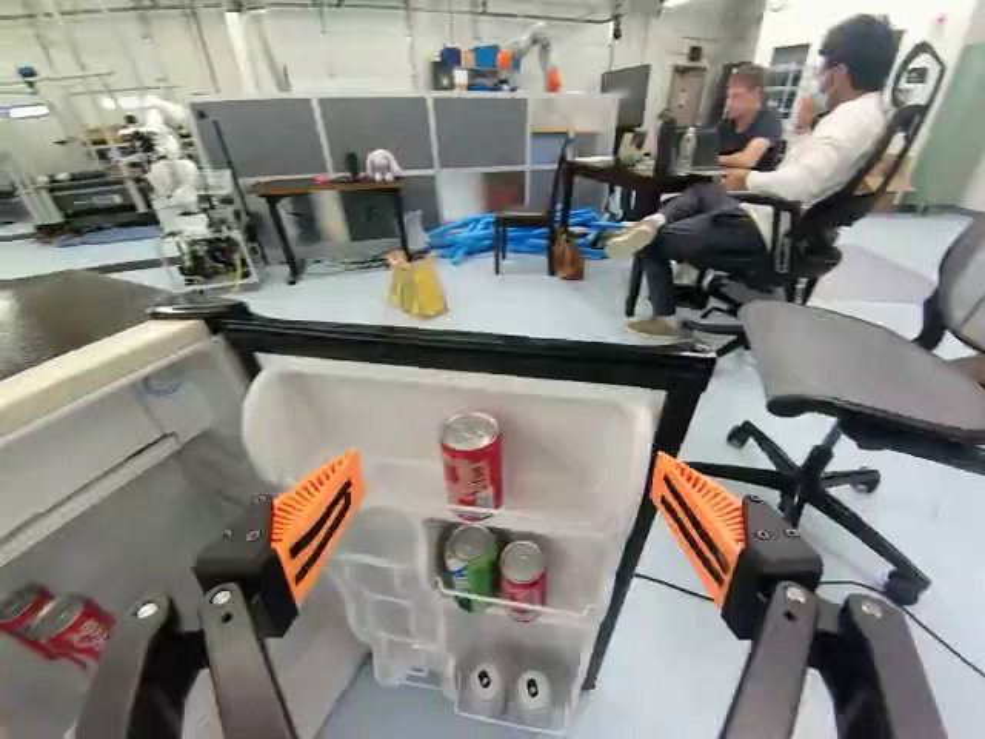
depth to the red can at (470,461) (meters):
0.330
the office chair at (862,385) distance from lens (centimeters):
70.7
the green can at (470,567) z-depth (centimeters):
43.3
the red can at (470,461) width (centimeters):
5.6
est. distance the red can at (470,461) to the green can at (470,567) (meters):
0.180
